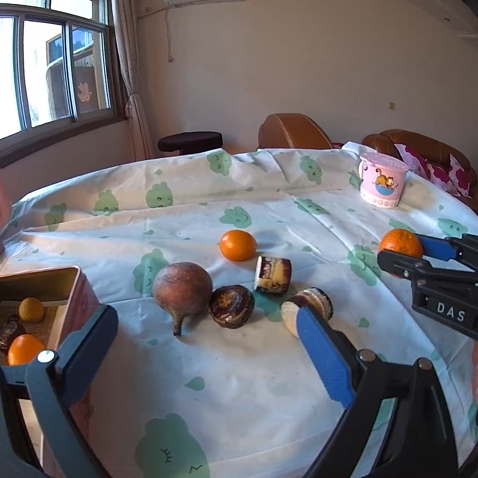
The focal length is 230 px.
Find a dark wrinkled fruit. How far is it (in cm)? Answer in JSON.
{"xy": [231, 306], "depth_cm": 17.1}
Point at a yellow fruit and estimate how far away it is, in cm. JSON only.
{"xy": [31, 309], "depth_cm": 17.4}
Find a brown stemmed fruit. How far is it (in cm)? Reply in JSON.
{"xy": [183, 290], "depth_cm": 16.9}
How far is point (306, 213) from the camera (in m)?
0.326
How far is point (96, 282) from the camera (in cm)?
23.3
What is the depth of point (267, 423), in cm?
11.2
